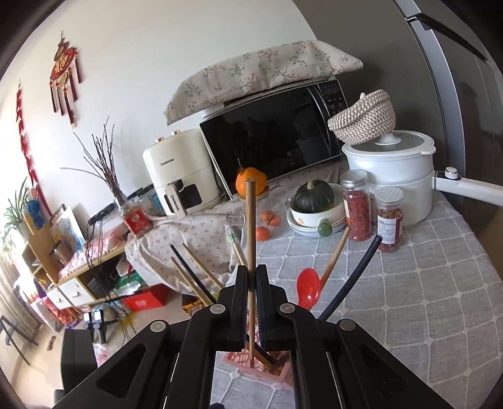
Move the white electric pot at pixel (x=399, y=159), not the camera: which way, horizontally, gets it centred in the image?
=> left
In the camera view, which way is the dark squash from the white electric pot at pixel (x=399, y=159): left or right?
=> left
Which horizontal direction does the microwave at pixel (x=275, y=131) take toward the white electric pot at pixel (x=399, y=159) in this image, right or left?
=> right
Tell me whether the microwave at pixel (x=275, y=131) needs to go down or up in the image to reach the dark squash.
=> down
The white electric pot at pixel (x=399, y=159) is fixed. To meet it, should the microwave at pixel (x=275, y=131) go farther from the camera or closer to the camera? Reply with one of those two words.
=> closer
